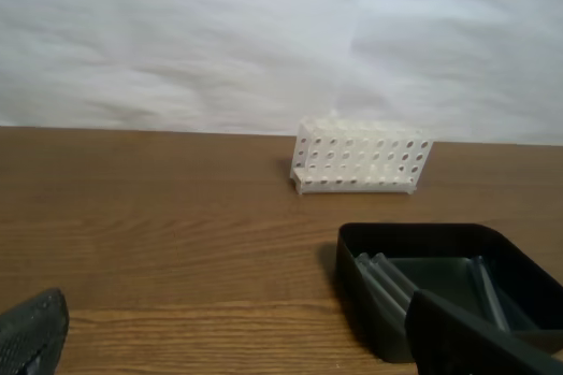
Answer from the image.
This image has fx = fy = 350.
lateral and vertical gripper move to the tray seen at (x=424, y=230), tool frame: right: 195 millimeters, then down: 134 millimeters
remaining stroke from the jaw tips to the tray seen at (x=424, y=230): 241 millimeters
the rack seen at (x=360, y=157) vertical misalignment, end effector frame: down: 105 millimeters
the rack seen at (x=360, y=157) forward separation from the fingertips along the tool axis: 373 millimeters
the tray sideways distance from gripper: right: 195 millimeters
